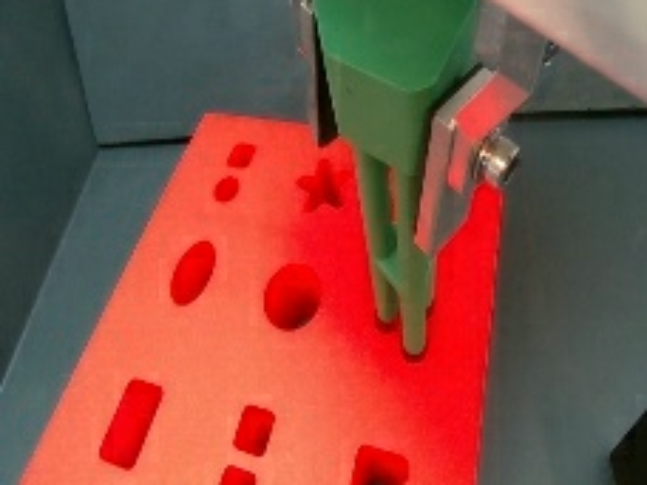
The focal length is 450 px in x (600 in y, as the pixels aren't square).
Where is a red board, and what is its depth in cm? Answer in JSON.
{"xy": [225, 429], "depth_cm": 23.1}
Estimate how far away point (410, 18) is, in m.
0.112
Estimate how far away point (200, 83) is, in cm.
39.8
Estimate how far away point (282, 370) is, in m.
0.242
